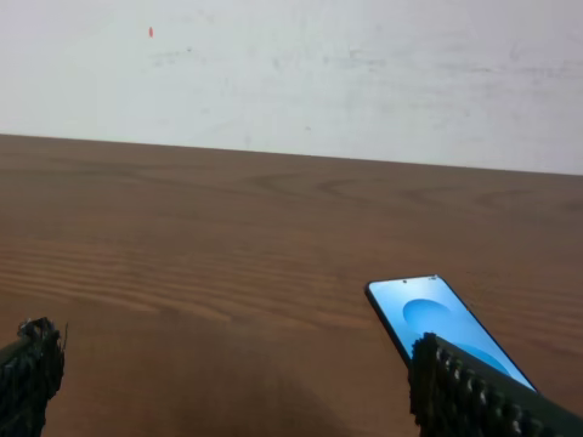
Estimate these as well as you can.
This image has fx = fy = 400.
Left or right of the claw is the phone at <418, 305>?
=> Right.
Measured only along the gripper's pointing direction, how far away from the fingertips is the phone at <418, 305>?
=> 19.7 centimetres.
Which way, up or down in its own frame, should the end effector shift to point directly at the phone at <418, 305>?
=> Down.
